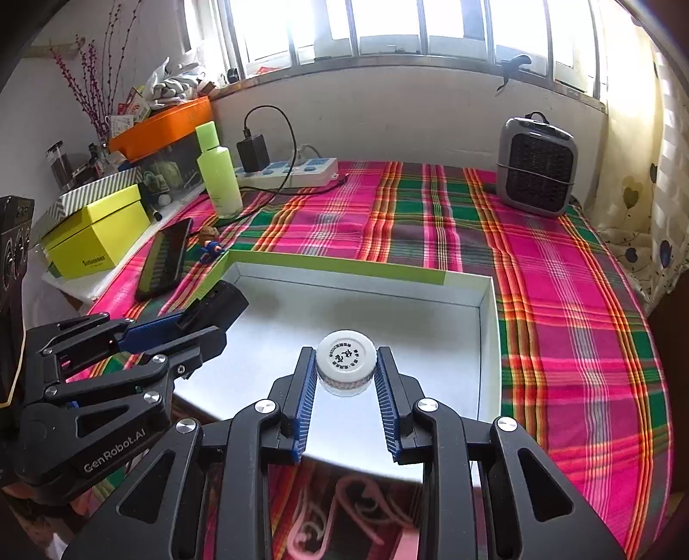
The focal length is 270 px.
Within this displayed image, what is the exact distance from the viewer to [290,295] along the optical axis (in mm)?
238

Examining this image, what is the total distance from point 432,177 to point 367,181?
0.360 feet

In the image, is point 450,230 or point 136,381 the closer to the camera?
point 136,381

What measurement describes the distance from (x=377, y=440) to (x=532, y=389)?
0.117 meters

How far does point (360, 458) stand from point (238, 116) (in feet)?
2.298

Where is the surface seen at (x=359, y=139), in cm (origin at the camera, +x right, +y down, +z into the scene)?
(3.7, -32.4, 50.8)

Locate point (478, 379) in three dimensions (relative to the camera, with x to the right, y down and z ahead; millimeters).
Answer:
(94, 62, 159)

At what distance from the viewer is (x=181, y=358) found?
0.366 ft

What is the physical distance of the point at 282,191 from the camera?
40.8 cm

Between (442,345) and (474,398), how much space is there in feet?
0.155

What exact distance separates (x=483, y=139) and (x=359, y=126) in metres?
0.265

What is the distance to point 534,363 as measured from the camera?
15.7 cm

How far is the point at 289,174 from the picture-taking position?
403 mm

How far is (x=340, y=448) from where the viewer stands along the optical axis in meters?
0.143

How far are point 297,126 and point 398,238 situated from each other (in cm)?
42.6

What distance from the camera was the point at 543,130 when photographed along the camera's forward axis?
216 millimetres

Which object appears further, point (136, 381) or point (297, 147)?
point (297, 147)

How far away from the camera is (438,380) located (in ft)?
0.542

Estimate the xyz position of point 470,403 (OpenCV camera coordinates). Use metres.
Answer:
(0.084, 0.075, 0.148)

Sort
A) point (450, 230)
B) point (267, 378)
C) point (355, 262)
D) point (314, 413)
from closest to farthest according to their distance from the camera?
point (314, 413) < point (267, 378) < point (355, 262) < point (450, 230)

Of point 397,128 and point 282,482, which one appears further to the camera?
point 397,128

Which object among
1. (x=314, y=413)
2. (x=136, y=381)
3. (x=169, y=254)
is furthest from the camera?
(x=169, y=254)

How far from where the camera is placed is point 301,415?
0.251 ft
